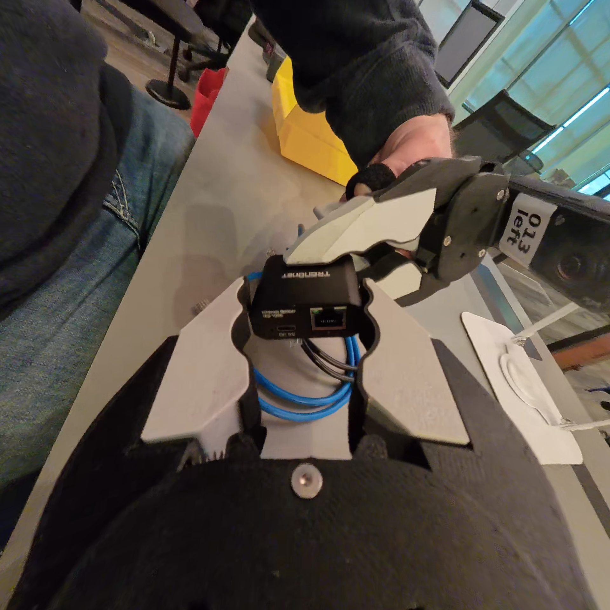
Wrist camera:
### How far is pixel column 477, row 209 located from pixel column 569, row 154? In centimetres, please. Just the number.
716.2

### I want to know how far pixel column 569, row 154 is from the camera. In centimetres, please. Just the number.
473.4

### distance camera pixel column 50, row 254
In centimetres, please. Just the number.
16.4

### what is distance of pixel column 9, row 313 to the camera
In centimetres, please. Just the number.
16.2

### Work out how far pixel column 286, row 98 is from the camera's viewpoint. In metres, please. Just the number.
0.421

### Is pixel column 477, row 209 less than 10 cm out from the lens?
No

